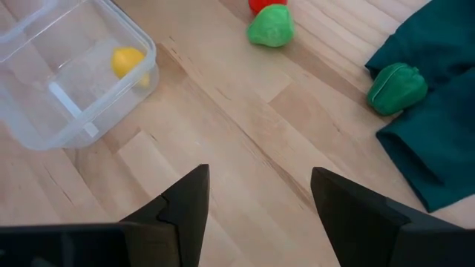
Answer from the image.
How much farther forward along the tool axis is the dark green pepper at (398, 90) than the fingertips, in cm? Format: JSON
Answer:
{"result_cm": 15.9}
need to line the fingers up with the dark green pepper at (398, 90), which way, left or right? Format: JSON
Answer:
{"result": "right"}
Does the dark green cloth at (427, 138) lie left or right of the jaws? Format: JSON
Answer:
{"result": "right"}
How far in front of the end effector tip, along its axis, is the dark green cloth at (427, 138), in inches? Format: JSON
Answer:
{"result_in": 5.2}
